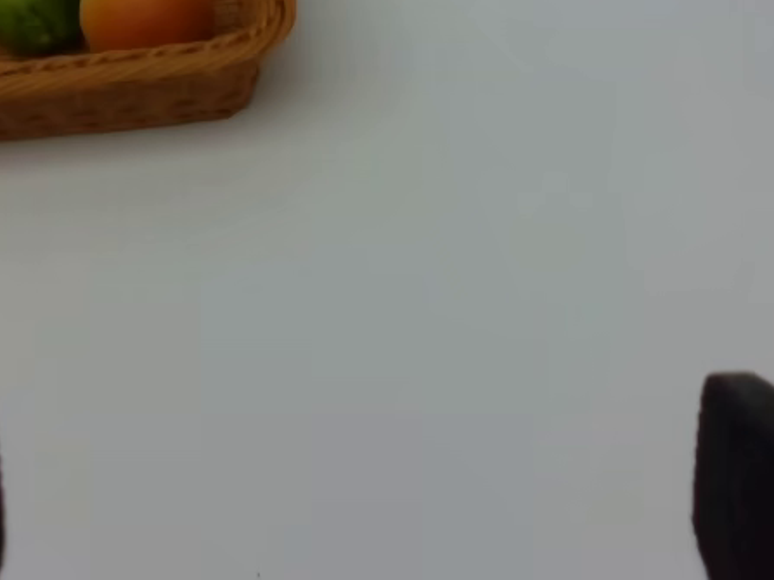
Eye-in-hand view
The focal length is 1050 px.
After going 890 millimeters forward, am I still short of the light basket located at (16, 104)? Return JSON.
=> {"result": false}
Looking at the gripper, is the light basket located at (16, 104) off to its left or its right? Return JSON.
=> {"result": "left"}
